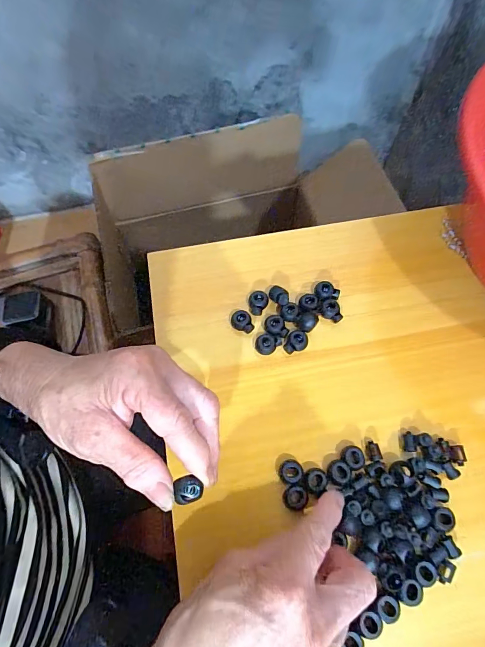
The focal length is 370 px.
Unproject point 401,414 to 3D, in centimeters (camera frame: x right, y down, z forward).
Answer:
(12.8, 7.4, 29.8)

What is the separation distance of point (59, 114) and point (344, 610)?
95.8 cm

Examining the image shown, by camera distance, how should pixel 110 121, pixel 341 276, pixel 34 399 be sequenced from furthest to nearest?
pixel 110 121
pixel 341 276
pixel 34 399

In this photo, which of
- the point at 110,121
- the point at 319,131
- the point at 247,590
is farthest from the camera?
the point at 319,131

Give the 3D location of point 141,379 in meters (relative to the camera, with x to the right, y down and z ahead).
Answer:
(-0.055, 0.031, 0.201)

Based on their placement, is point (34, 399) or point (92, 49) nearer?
point (34, 399)

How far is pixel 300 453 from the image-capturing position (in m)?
0.286

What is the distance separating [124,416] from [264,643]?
13.3 centimetres

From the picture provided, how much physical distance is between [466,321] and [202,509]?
0.276 m

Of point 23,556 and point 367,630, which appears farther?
point 23,556

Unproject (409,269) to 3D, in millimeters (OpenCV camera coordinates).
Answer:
(160, -51, 353)

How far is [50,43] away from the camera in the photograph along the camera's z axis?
0.676m

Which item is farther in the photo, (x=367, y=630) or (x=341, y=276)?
(x=341, y=276)

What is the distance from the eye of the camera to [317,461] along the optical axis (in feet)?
0.929

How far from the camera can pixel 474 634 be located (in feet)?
0.790

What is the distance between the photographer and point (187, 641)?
188 millimetres

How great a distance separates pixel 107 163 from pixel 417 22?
694 millimetres

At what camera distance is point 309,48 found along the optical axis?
77.0cm

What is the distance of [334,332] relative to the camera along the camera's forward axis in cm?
32.9

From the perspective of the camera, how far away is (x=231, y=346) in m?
0.323

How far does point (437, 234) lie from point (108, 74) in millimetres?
722

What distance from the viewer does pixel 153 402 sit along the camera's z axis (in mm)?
202

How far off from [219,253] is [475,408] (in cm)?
26.0
